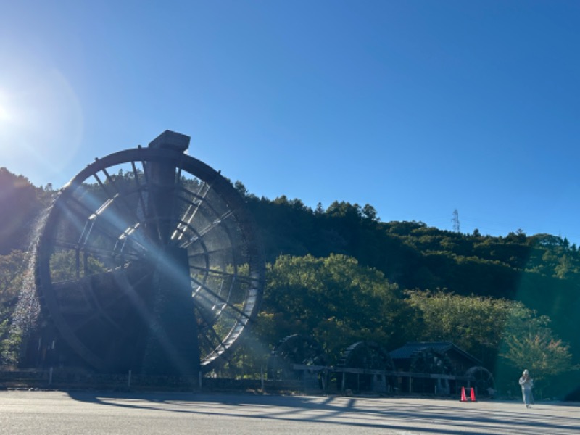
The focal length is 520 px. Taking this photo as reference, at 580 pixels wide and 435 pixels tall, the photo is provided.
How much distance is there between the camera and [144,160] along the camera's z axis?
21.1m

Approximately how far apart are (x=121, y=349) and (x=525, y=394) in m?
13.8

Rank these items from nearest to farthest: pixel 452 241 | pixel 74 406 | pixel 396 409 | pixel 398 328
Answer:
pixel 74 406 < pixel 396 409 < pixel 398 328 < pixel 452 241

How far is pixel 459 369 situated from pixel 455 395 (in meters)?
4.96

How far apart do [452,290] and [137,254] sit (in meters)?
45.1

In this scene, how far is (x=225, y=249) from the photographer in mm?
24359

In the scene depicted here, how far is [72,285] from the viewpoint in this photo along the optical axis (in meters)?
19.2

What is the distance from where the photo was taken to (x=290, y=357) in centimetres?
2258

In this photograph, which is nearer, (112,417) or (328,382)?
(112,417)

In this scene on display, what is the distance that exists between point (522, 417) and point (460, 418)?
7.17ft

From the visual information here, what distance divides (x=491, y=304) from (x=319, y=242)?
85.7ft

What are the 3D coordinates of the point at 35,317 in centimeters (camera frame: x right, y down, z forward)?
(-919, 363, 1877)

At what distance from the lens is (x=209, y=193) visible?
2395 centimetres

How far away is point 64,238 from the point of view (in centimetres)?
2211

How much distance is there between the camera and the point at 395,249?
2633 inches

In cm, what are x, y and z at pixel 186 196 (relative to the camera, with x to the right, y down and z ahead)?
(-478, -99, 2400)

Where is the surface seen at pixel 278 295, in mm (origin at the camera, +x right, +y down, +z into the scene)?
(-719, 4681, 31172)

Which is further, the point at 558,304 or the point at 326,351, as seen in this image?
the point at 558,304

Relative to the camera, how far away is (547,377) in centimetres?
3359

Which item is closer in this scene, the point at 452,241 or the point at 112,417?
the point at 112,417

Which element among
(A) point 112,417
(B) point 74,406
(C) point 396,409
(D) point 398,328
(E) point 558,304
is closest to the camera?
(A) point 112,417

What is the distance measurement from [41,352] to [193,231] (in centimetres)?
773

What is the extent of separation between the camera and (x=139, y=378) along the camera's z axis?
15.7 meters
